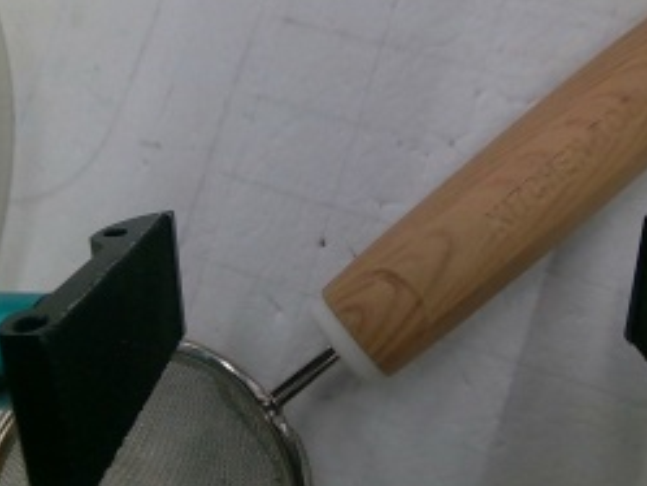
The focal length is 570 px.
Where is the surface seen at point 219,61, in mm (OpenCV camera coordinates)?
(-24, -43, 132)

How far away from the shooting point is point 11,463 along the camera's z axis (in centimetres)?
11.3

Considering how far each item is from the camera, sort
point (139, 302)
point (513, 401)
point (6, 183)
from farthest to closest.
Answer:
1. point (6, 183)
2. point (513, 401)
3. point (139, 302)

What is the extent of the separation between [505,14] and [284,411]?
0.100m

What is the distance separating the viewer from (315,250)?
0.408 feet

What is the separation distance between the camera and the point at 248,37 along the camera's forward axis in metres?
0.132

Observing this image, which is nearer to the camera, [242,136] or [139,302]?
[139,302]

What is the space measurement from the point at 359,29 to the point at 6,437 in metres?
0.112

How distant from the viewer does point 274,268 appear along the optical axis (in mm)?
125

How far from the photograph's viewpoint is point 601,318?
11.4cm

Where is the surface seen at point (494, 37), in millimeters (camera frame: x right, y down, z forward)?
(39, -46, 123)

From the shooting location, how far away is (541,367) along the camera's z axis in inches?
4.51

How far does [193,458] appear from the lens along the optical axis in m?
0.123

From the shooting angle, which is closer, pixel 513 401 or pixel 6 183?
pixel 513 401

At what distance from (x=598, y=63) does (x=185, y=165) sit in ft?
0.298

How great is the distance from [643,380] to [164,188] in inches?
4.34

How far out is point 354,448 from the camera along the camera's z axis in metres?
0.119

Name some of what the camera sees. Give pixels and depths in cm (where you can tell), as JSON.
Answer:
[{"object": "handle", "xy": [583, 152], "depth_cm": 10.1}, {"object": "mesh bowl", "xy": [193, 461]}]
